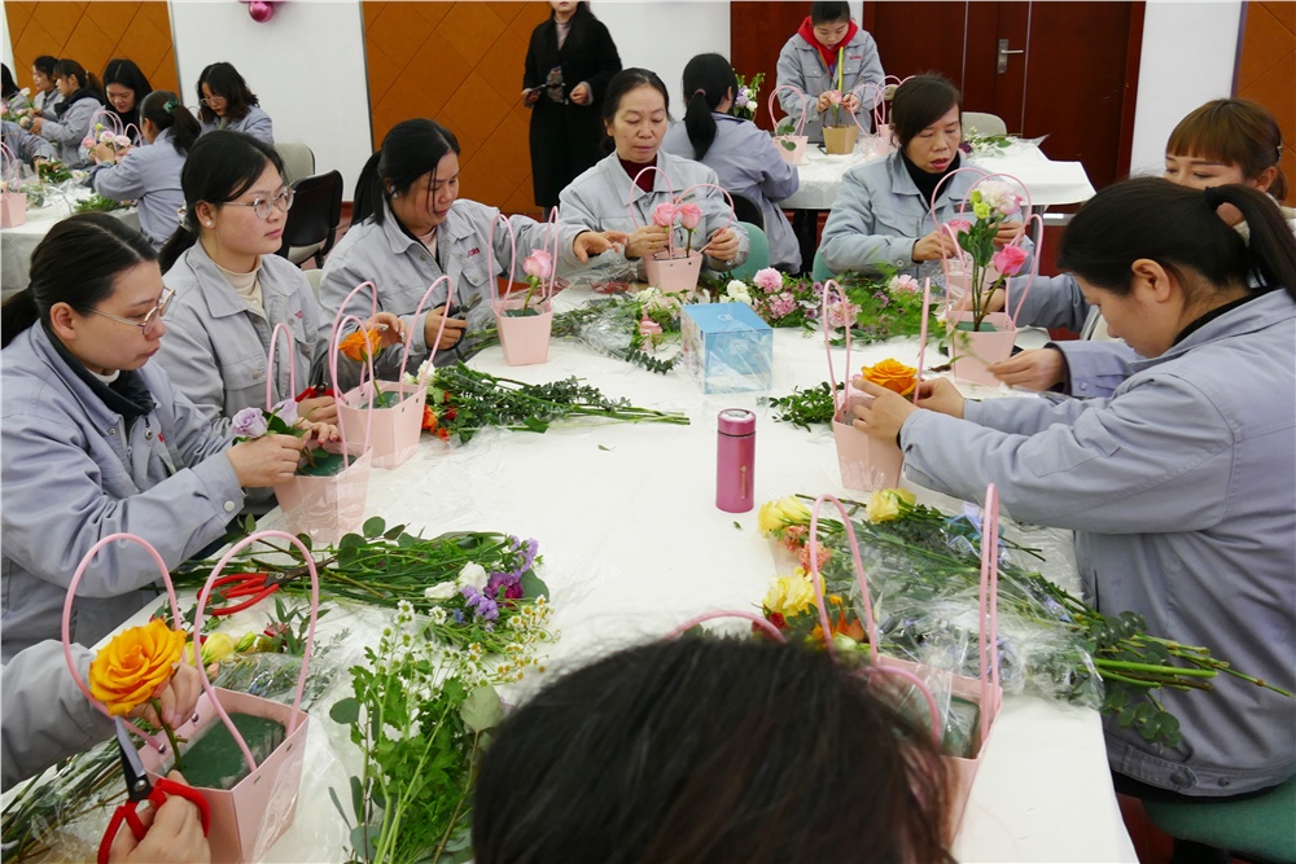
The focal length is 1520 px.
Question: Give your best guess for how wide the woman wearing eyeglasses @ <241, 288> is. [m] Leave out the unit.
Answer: 0.43

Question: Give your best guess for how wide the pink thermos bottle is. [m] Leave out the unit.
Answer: 0.06

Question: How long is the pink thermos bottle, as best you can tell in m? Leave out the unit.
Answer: 0.17

